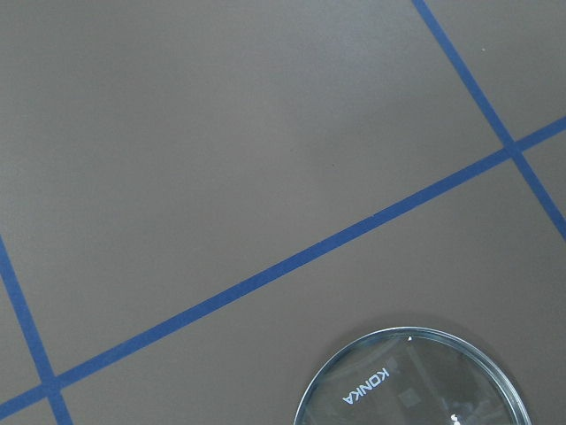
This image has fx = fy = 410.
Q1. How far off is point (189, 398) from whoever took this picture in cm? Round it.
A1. 30 cm

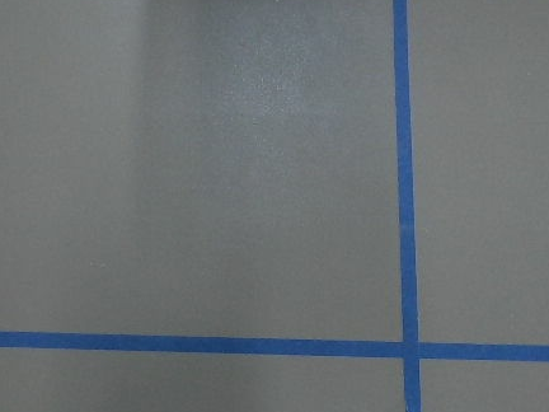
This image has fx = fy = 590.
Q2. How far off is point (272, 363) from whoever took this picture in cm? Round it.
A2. 37 cm

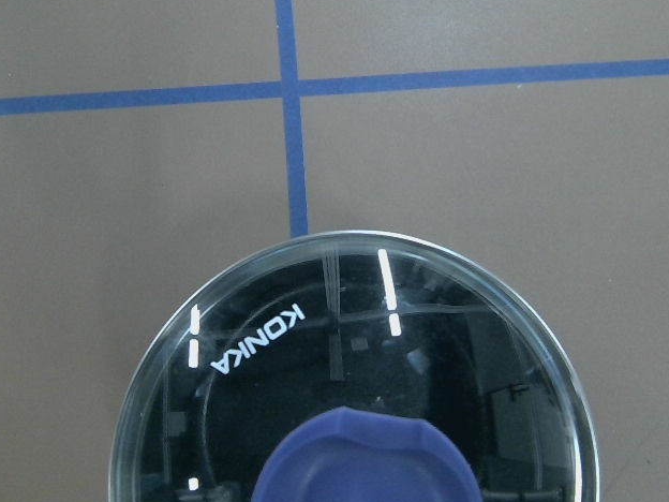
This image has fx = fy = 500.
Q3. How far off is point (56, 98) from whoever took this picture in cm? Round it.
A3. 29 cm

